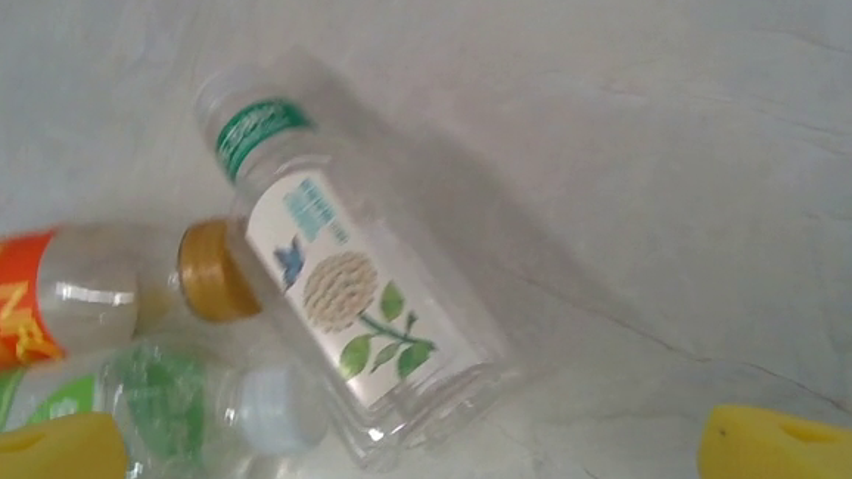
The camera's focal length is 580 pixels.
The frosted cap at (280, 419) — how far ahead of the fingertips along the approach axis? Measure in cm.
6.8cm
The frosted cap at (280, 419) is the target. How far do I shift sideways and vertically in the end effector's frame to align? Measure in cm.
left 3.9cm; down 6.4cm
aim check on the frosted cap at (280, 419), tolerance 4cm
no
